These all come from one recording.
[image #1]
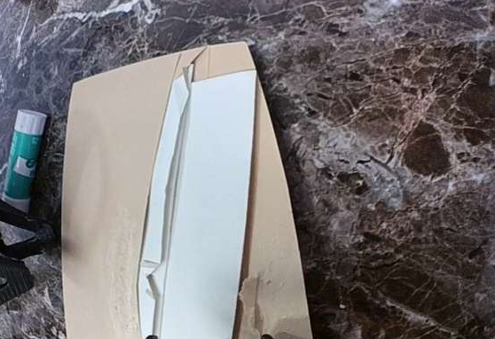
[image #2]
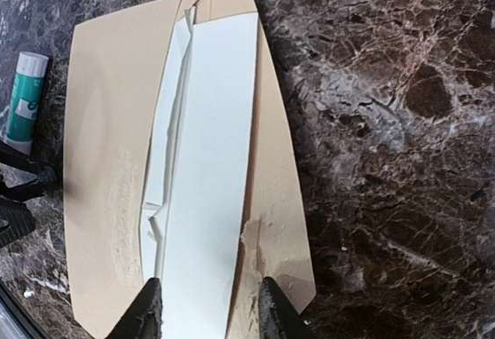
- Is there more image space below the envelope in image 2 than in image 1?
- yes
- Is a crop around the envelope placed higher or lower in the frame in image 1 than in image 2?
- lower
